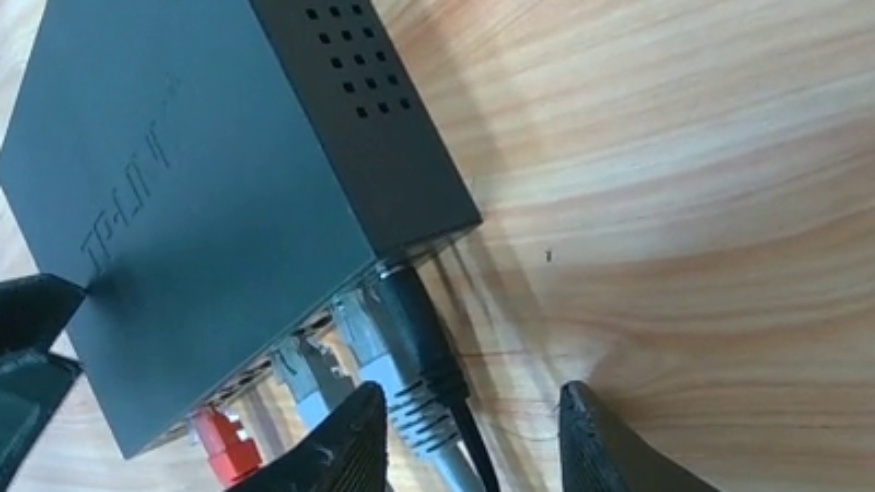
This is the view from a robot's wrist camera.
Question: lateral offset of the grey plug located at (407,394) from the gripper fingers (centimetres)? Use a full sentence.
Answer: Measured left/right from the fingertips, the grey plug located at (407,394) sits 1.2 cm left.

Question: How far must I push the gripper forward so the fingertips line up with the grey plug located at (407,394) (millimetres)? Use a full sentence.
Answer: Along where the gripper points, the separation between its tips and the grey plug located at (407,394) is 6 mm.

